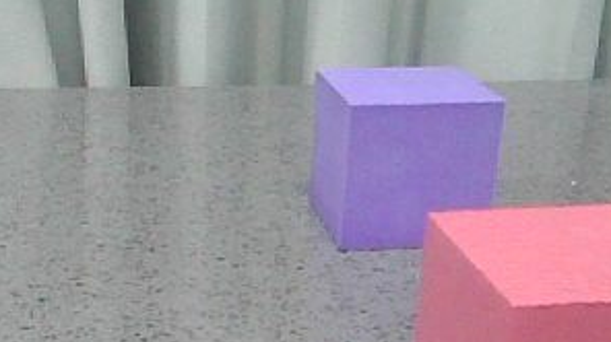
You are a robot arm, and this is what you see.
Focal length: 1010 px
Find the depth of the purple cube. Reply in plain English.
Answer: It's roughly 15.2 inches from the lens.
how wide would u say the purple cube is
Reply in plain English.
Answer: Close to 3.0 inches.
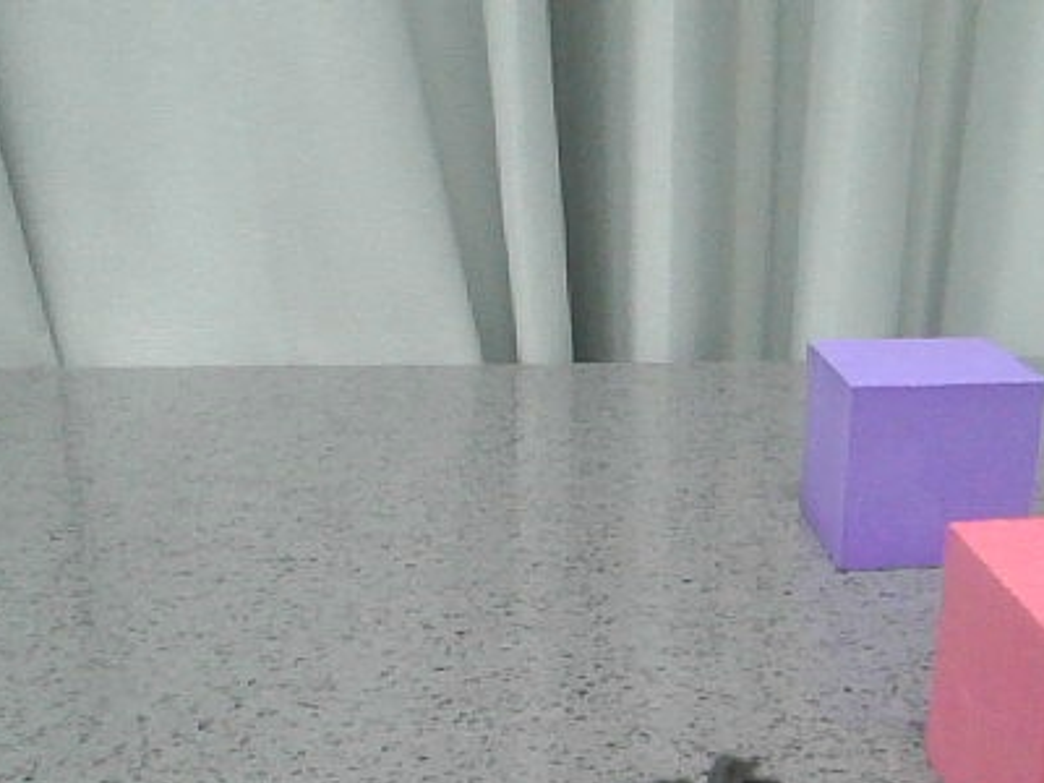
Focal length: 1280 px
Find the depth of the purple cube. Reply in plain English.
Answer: It's roughly 15.2 inches from the lens.
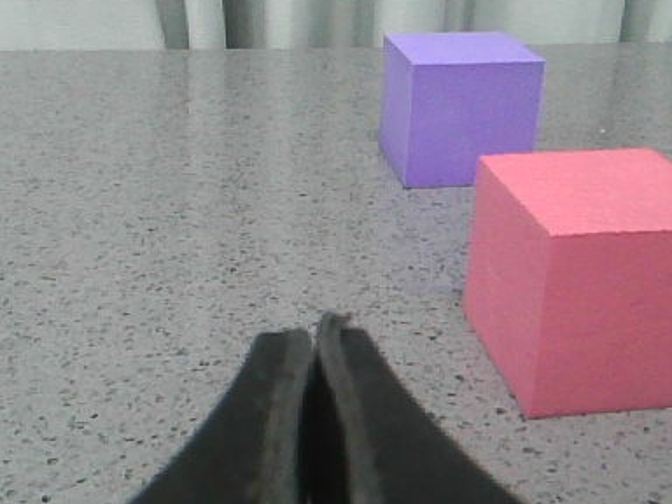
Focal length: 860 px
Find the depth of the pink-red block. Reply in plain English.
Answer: It's roughly 9.0 inches from the lens.
